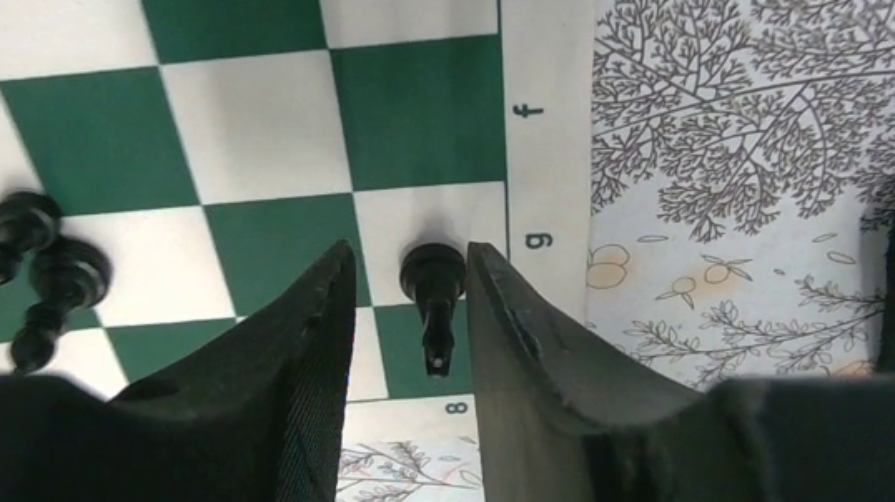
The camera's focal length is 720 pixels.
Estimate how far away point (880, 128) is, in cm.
16.9
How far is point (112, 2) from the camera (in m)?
0.15
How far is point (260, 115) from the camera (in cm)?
16.2
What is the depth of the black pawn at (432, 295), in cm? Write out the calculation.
Real span ≈ 3.2 cm
Endpoints: (432, 245), (432, 376)
Span in the image = 376 − 245 = 131 px
Distance from the camera = focal length × real span / span in the image = 720 × 3.2 / 131 = 17.6 cm
